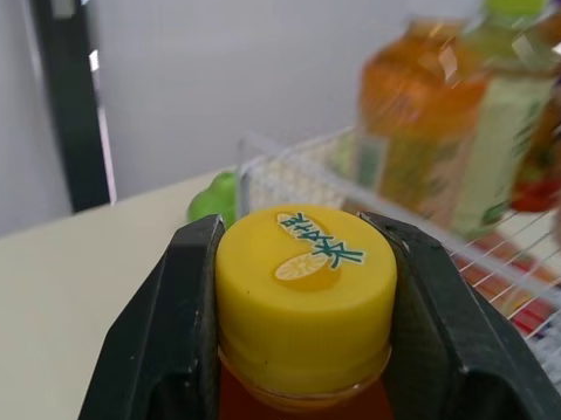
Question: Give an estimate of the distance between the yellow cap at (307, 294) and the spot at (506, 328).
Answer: 0.028 m

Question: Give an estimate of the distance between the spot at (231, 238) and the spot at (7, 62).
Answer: 0.638 m

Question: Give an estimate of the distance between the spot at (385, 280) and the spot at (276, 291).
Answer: 0.017 m

